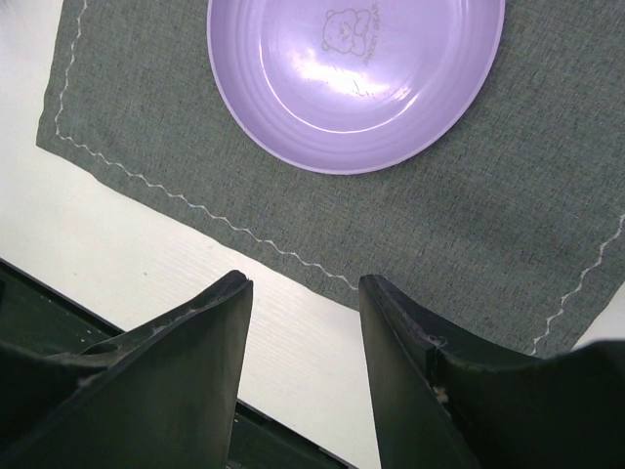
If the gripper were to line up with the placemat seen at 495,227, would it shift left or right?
right
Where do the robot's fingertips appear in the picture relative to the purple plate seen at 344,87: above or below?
below
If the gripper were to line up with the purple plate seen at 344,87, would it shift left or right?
right
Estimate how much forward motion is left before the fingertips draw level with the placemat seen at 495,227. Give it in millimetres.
100 millimetres
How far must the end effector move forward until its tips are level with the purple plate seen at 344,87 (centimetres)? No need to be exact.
18 centimetres
